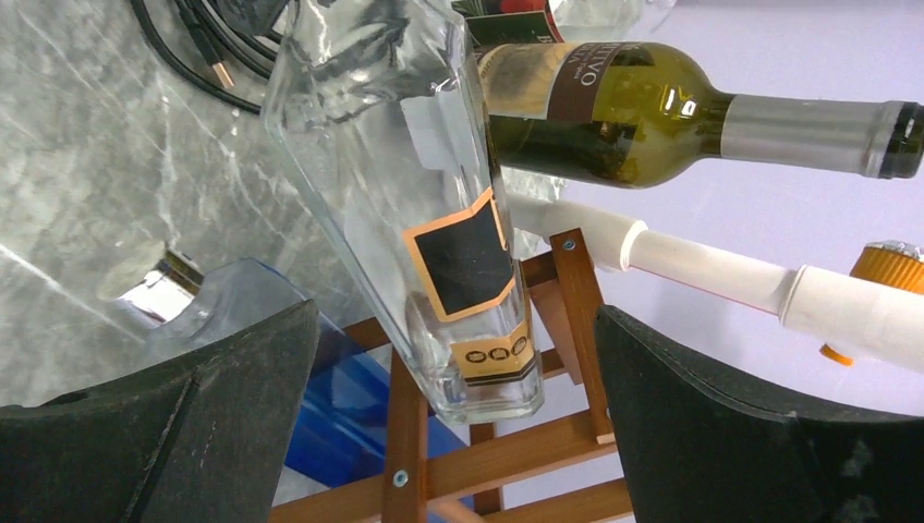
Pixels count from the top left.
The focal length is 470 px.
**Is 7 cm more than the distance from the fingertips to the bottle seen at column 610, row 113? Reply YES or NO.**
NO

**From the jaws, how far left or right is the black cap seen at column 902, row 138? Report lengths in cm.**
Just about 16.2 cm right.

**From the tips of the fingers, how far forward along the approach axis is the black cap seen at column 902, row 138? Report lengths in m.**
About 0.061 m, forward only.

